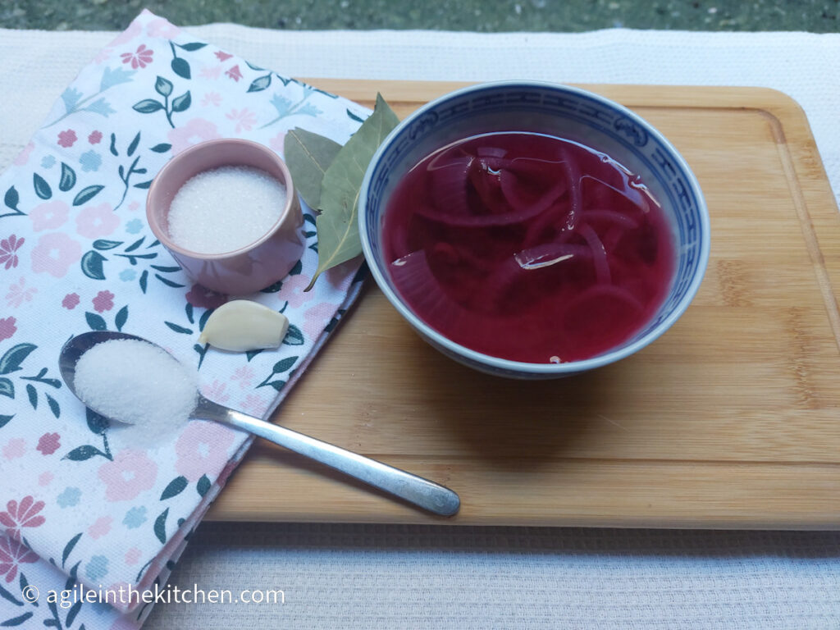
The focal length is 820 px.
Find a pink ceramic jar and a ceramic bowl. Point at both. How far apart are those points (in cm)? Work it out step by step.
Pink ceramic jar: at (242, 259), depth ~ 30.4 cm
Ceramic bowl: at (560, 124), depth ~ 31.7 cm
Gap in the image plane ~ 13.2 cm
Depth gap = 31.7 - 30.4 = 1.3 cm
Straight-line distance = sqrt(gap in the image plane**2 + depth gap**2) = sqrt(13.2**2 + 1.3**2) = 13.3 cm
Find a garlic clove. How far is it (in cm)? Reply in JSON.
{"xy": [244, 326], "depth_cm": 30.9}
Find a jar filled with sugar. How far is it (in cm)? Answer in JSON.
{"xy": [229, 214], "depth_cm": 32.3}
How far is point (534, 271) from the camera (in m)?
0.30
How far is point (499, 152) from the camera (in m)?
0.32
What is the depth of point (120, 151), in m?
0.35
